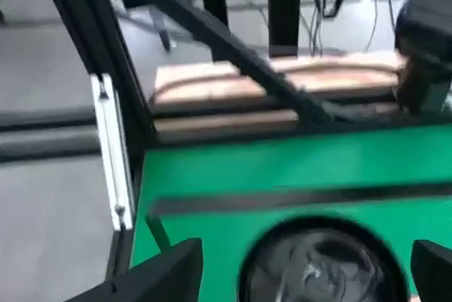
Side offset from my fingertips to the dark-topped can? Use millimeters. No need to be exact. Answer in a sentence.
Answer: The side-to-side move that centers the gripper on the dark-topped can is 5 mm right.
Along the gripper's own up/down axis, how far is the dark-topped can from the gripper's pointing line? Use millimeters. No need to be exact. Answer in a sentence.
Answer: In the tool frame, the up-or-down offset from the tool line to the dark-topped can is 12 mm down.
